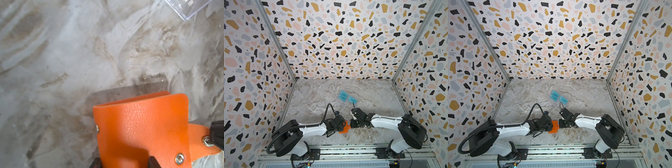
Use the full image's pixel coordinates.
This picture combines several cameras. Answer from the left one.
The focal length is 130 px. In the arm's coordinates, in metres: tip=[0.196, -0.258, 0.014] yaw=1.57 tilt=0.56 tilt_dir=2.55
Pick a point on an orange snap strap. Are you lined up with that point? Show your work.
Orange snap strap: pixel (198, 140)
Spot straight below the gripper: (123, 167)
Error right in the image ~ 0.071 m
Error up in the image ~ 0.010 m
Image right, in the arm's axes = (cos(yaw), sin(yaw)) = (cos(1.57), sin(1.57)) = (0.001, 1.000)
Image up, in the arm's axes = (-sin(yaw), cos(yaw)) = (-1.000, 0.001)
Move = error right * image right + error up * image up = 0.071 * (0.001, 1.000) + 0.010 * (-1.000, 0.001) = (-0.010, 0.071) m
Goal = tip + move = (0.196, -0.258) + (-0.010, 0.071) = (0.186, -0.187) m
Length of the move = sqrt((-0.010)**2 + 0.071**2) = 0.072 m
Lined up (within 0.02 m)? 0.072 >= 0.02, so no
